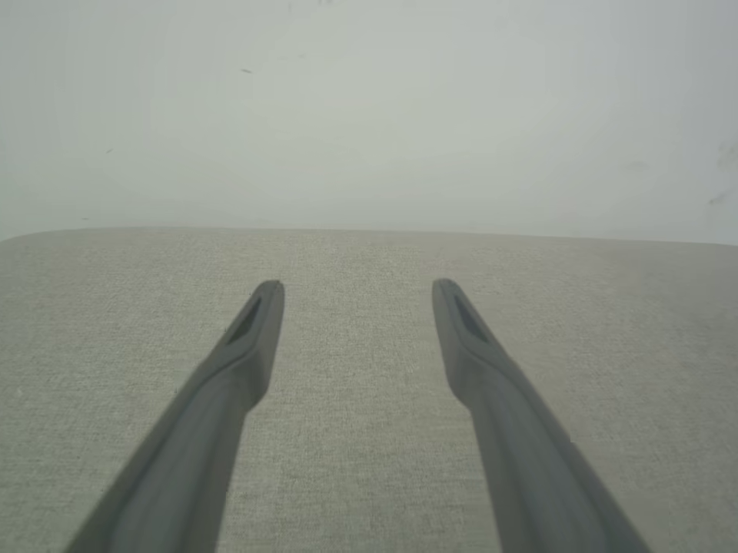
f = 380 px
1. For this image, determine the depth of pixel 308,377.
254 mm.
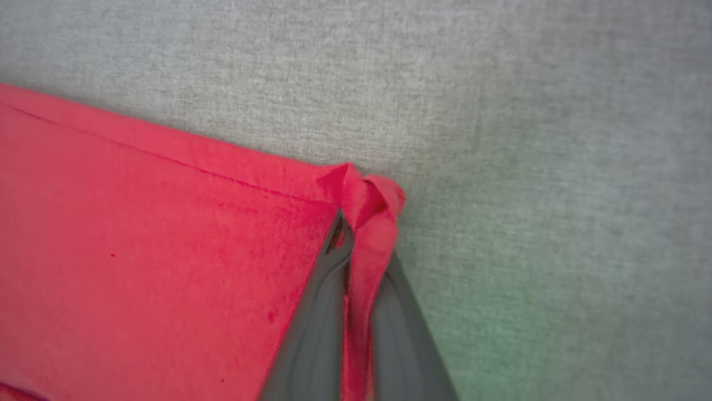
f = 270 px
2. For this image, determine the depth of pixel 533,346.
89 mm.
